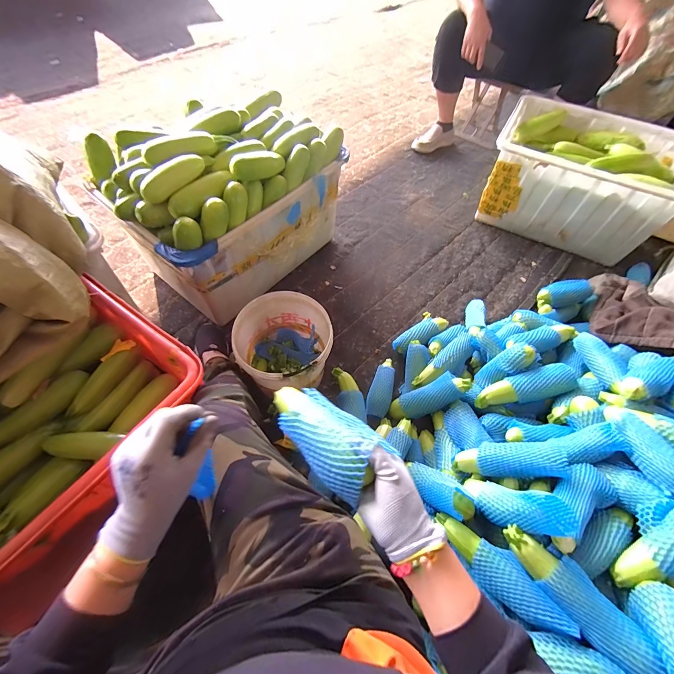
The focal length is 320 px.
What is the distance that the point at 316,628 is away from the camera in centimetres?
36.7

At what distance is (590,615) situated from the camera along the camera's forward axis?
0.512 meters

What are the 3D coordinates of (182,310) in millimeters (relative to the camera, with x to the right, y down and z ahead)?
(-541, -93, 1128)

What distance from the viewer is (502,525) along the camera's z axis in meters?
0.612

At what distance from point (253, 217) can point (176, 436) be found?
70.3 centimetres

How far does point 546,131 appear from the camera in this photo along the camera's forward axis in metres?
1.327

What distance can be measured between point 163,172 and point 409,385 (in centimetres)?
87.1

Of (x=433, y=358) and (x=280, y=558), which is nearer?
(x=280, y=558)

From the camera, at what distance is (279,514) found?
472 millimetres

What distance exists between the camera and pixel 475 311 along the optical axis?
1.121 metres

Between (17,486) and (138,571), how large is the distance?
545 mm

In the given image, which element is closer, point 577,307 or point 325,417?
point 325,417

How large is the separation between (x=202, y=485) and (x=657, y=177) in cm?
178.6

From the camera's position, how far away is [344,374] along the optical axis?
3.241 ft

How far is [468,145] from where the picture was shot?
1864 mm

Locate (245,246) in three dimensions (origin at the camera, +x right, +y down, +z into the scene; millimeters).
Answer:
(-255, -254, 898)

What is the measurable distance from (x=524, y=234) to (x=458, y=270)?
1.237ft

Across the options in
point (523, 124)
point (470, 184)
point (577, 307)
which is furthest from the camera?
point (470, 184)

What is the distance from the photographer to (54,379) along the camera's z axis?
0.702 meters

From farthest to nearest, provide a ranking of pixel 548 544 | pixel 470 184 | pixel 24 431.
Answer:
pixel 470 184 → pixel 24 431 → pixel 548 544

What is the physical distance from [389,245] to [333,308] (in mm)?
406

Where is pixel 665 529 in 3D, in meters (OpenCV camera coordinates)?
(0.561, 0.329, 0.549)
